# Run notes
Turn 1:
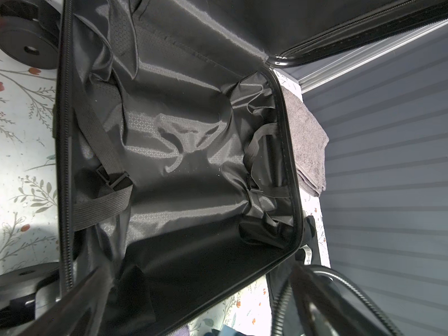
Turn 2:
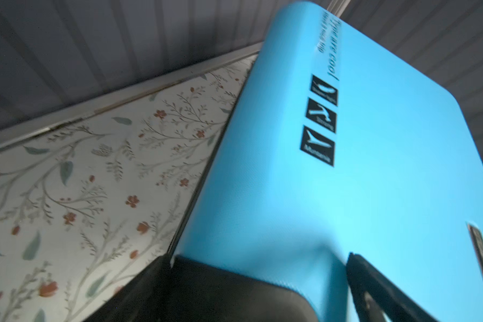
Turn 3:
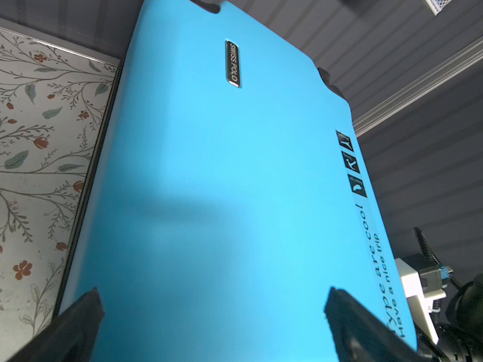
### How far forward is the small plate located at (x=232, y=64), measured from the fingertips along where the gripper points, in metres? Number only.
0.188

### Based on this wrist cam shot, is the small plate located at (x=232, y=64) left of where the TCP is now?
Nope.

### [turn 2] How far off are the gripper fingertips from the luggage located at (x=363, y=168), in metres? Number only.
0.091

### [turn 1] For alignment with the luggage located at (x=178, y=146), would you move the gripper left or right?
left

